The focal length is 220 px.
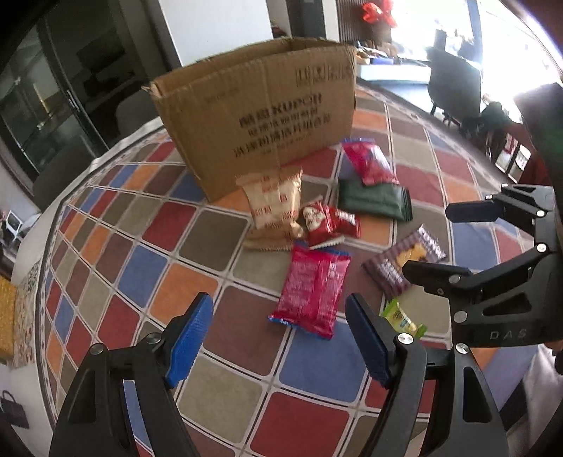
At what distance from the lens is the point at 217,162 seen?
0.716 ft

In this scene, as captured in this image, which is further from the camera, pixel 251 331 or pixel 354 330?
pixel 251 331

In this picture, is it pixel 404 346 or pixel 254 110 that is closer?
pixel 404 346

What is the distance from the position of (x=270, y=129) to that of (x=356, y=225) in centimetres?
13.9

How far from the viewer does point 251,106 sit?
18.4cm

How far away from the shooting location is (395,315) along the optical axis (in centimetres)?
15.4

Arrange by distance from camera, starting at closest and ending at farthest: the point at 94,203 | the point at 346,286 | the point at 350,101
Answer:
1. the point at 346,286
2. the point at 350,101
3. the point at 94,203

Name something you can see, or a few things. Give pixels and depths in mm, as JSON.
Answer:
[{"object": "flat magenta packet", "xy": [311, 290], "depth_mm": 173}]

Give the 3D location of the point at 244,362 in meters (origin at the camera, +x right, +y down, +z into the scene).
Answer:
(-0.030, 0.106, 0.163)

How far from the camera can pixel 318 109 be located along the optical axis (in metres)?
0.223

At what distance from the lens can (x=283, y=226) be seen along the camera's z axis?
19.6 cm

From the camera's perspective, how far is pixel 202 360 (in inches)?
6.59

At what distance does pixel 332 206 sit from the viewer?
0.766 ft

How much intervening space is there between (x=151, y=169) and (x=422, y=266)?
428 millimetres

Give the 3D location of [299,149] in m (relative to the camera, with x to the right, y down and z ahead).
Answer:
(0.027, -0.116, 0.264)

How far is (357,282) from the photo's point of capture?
0.611ft

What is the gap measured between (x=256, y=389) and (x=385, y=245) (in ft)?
0.592

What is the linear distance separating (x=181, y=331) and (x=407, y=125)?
0.439 metres
